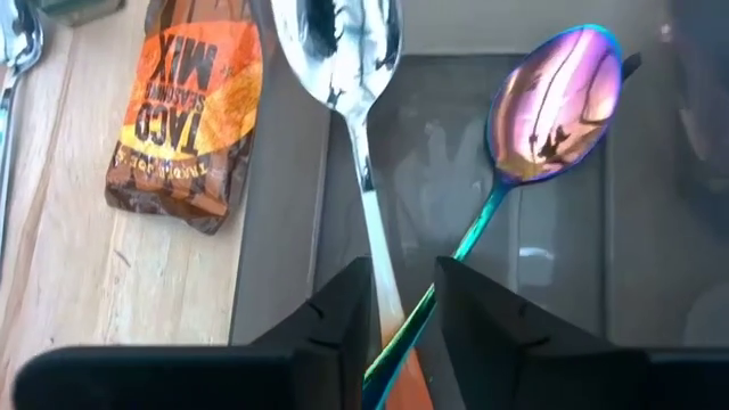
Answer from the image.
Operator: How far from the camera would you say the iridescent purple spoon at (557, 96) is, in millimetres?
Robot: 135 millimetres.
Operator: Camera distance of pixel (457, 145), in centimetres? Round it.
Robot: 16 centimetres.
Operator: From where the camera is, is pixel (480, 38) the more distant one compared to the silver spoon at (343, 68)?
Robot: Yes.
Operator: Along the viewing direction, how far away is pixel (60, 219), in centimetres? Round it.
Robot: 19 centimetres.
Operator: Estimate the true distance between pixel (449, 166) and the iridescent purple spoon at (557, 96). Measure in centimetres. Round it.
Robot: 5 centimetres.
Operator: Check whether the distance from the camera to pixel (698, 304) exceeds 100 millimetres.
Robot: Yes.
